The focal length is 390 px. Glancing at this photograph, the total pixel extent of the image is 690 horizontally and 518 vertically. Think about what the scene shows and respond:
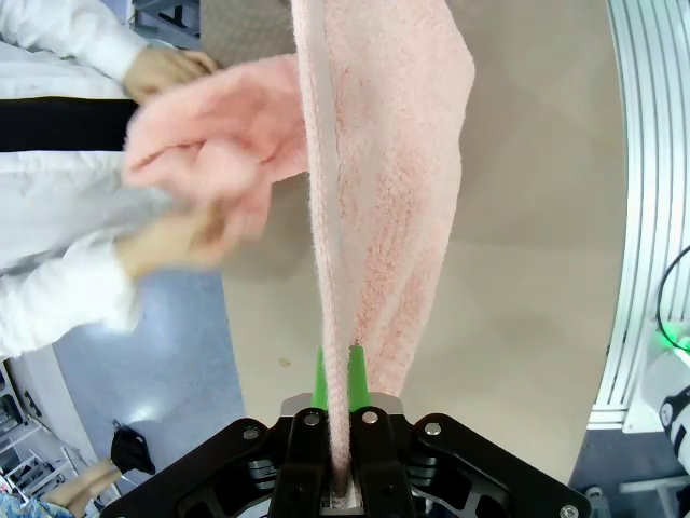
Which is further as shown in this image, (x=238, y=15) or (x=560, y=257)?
(x=238, y=15)

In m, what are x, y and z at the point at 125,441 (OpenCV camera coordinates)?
(-1.563, 1.264, 2.298)

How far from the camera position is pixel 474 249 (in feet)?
1.58

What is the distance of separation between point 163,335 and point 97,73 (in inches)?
72.26

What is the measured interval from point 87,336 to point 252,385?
7.595 ft

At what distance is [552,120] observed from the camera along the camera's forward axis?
0.41 m

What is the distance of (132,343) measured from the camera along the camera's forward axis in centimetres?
211.4

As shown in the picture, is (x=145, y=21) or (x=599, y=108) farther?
(x=145, y=21)

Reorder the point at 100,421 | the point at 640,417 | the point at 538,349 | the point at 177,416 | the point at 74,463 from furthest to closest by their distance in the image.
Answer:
the point at 74,463 > the point at 100,421 > the point at 177,416 > the point at 640,417 > the point at 538,349

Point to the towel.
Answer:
[377, 194]

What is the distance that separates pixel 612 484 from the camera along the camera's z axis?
137.3cm

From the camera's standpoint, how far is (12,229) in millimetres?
321

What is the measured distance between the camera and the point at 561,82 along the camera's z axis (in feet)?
1.28

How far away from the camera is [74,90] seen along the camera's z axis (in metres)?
0.36

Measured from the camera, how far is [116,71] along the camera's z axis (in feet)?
1.33

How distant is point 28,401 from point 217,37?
4.83 m

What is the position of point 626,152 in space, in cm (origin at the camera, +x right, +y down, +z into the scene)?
(44.9, -17.8, 48.8)

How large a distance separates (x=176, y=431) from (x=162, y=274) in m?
1.08
